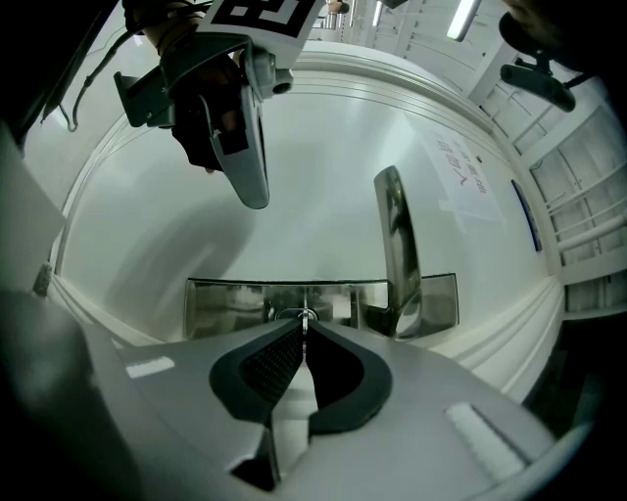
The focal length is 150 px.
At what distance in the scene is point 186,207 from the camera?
16.7 cm

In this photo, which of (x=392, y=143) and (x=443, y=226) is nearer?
(x=443, y=226)

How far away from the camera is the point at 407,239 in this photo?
95 millimetres

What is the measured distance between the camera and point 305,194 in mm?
178

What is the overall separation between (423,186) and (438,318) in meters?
0.19

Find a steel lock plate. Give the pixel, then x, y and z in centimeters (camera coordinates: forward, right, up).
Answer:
(225,302), at (13.8, -9.2, -5.9)

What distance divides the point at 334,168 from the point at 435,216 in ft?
0.54

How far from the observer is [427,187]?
0.633ft

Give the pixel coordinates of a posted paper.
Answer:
(466, 171)

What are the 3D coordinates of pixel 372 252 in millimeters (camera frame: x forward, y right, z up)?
(162, 69, -7)

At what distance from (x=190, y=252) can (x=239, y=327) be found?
108 mm

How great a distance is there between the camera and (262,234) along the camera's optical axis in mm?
162

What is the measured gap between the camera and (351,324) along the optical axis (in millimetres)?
137

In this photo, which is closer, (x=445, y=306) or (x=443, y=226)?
(x=445, y=306)

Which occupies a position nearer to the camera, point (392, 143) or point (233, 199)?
point (233, 199)

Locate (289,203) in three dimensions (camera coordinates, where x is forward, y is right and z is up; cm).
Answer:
(17.4, -2.8, 5.4)

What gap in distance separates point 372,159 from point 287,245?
18.6cm

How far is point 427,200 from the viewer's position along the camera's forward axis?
0.610 ft

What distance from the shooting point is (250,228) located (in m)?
0.16
